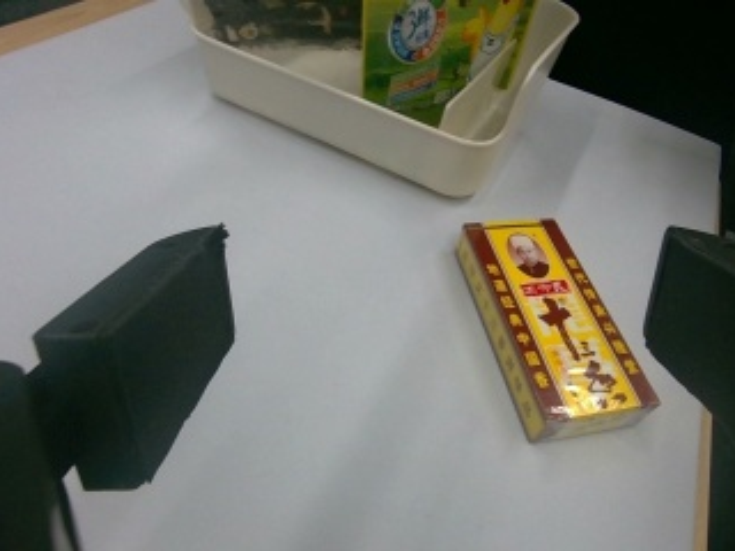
### I want to know how far pixel (63,67) is from the camera. (in millimetres) Tell me briefly.
371 millimeters, roughly.

### Range to pixel (407,95) (millimetres)? Tell me briefly.
It's 310 millimeters away.

### How much distance separates the camera from pixel (458,382) (millimetres)? Tell me briefly.
I'd say 236 millimeters.

### When you look at this photo, can you tell me which of the two, pixel (141,396) or pixel (292,497), is positioned farther away from the camera that took it? Tell me briefly.
I think pixel (292,497).

### Measure the straight-line distance from pixel (407,95) to pixel (141,396). (in millimetres) Tell me briefly.
About 279 millimeters apart.

